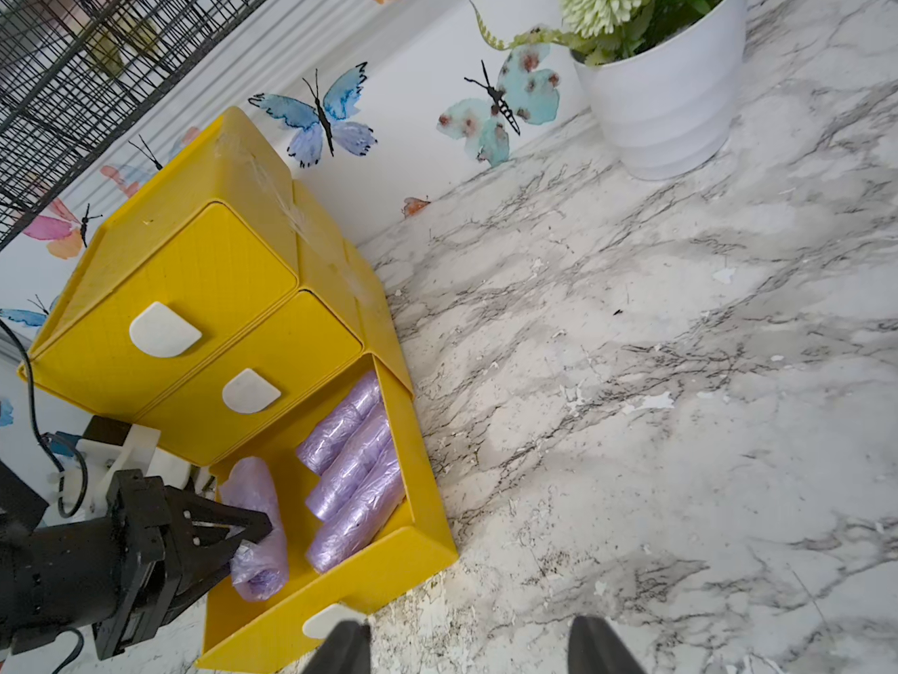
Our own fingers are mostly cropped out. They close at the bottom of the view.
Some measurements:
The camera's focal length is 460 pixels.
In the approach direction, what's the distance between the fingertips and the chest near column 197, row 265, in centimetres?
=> 23.5 cm.
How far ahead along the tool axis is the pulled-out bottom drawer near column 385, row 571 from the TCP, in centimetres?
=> 15.8 cm.
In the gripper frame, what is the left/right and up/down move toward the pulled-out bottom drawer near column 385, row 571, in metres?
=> 0.049 m left / 0.150 m down.
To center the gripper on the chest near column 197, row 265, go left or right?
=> Left.
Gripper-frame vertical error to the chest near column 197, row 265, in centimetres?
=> 2.3 cm up.
